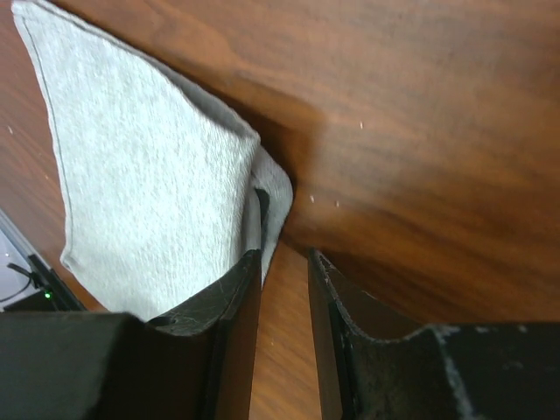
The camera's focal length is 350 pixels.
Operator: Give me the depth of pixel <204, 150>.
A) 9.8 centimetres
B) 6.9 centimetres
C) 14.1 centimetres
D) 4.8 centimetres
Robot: C
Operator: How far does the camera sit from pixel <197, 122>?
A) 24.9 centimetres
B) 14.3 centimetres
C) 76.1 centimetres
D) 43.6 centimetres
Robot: B
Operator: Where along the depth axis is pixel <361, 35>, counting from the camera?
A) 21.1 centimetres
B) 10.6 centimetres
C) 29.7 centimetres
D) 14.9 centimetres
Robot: B
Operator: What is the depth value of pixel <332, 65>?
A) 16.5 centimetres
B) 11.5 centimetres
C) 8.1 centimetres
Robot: B
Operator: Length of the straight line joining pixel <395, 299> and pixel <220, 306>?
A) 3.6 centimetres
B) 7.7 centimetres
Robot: B
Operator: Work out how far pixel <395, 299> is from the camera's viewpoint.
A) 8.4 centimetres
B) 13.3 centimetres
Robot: B
